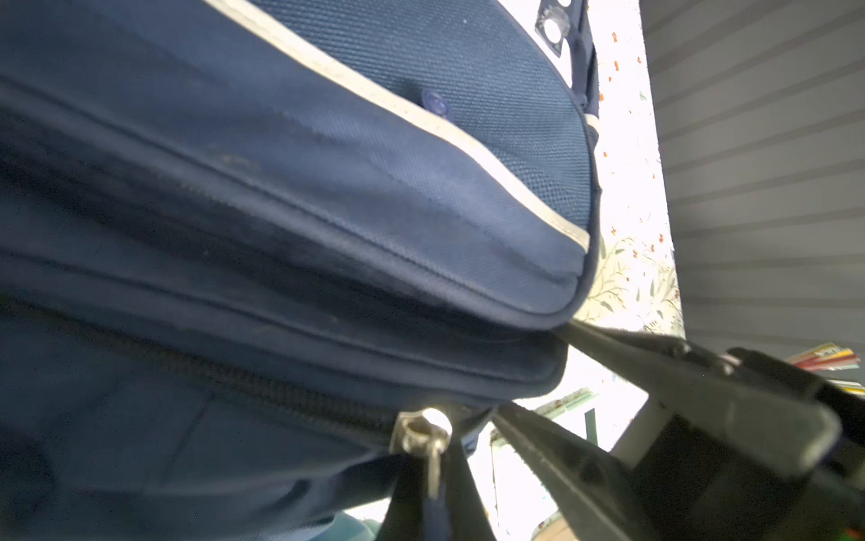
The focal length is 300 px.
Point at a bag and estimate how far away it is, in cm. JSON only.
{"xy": [320, 211], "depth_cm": 6.3}
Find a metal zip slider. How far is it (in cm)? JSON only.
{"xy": [421, 429], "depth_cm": 7.6}
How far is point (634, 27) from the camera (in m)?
0.481
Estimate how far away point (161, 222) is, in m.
0.060
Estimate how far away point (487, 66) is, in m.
0.105
